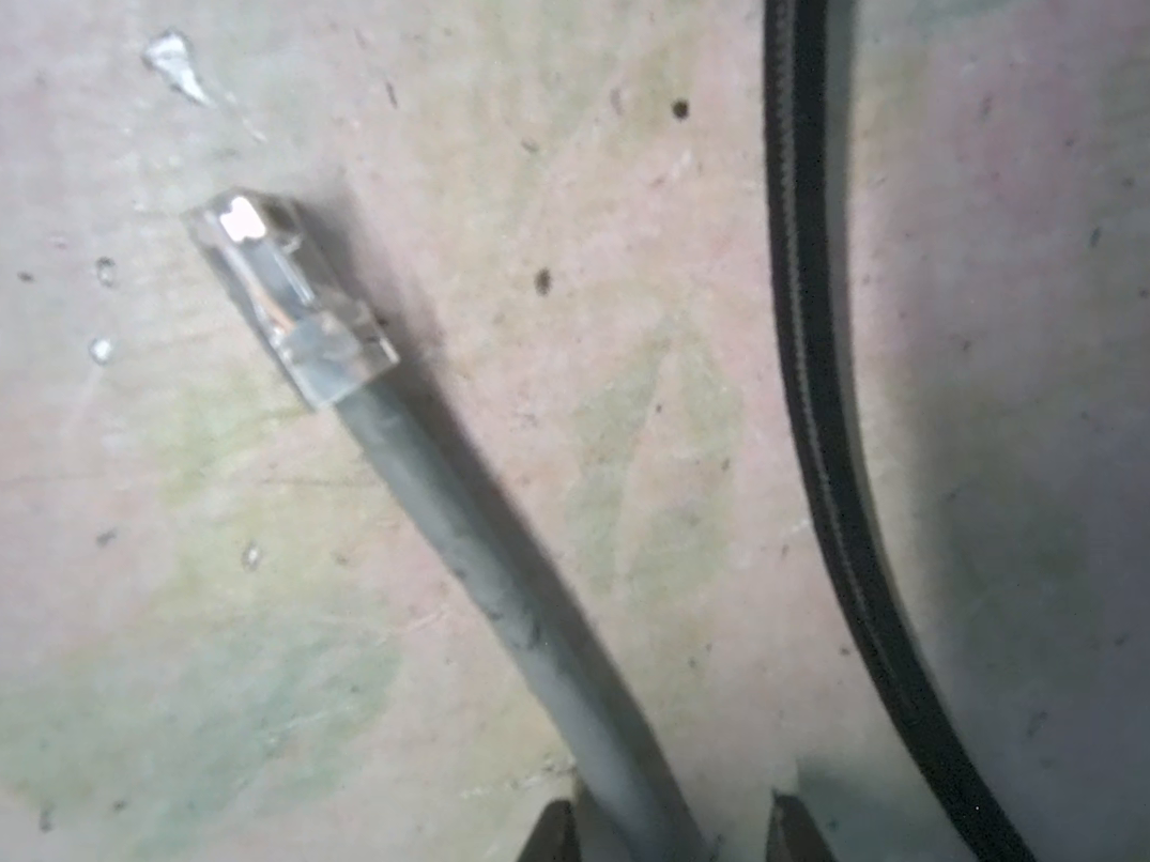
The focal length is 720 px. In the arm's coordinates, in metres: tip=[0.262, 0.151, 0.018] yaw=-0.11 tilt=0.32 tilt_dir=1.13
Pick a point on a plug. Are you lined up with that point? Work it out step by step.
Plug: at (290, 295)
Going straight down, the gripper lands at: (650, 805)
Error right in the picture ≈ -0.041 m
Error up in the picture ≈ 0.066 m
Picture right, in the arm's axes = (cos(yaw), sin(yaw)) = (cos(-0.11), sin(-0.11)) = (0.994, -0.110)
Picture up, in the arm's axes = (-sin(yaw), cos(yaw)) = (0.110, 0.994)
Move = error right · picture right + error up · picture up = -0.041 · (0.994, -0.110) + 0.066 · (0.110, 0.994) = (-0.033, 0.070) m
Goal = tip + move = (0.262, 0.151) + (-0.033, 0.070) = (0.229, 0.221) m
Length of the move = √((-0.033)² + 0.070²) = 0.077 m
Lined up (within 0.02 m)? 0.077 ≥ 0.02, so no
